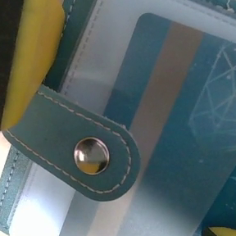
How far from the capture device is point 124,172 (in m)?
0.088

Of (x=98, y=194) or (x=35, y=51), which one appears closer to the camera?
(x=35, y=51)

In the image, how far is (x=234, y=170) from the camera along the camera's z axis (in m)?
0.091

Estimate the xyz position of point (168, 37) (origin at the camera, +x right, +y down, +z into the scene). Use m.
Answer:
(0.014, -0.022, 0.090)

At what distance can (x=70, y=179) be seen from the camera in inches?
3.65

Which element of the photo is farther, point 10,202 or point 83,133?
point 10,202

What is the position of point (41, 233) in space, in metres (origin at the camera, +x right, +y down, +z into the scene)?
(-0.030, 0.044, 0.122)

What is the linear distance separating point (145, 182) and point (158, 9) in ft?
0.166

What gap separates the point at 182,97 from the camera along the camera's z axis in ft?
0.297

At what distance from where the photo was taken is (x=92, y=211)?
108 mm

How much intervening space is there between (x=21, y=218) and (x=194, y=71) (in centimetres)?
8.5

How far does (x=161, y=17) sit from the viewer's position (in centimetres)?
9.0

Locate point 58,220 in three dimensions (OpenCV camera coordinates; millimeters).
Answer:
(-22, 38, 118)

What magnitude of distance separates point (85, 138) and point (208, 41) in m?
0.042

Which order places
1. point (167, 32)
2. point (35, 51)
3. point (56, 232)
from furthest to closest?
point (56, 232) > point (167, 32) > point (35, 51)

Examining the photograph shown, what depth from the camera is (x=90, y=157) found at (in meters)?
0.090

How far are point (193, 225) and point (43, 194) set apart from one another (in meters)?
0.054

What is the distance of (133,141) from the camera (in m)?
0.087

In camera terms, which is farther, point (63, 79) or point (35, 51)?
point (63, 79)

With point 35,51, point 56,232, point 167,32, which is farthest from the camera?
point 56,232

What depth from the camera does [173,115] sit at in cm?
9.2

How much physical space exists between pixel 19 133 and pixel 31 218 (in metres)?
0.043

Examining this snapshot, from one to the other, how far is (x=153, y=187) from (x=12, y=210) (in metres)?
0.059
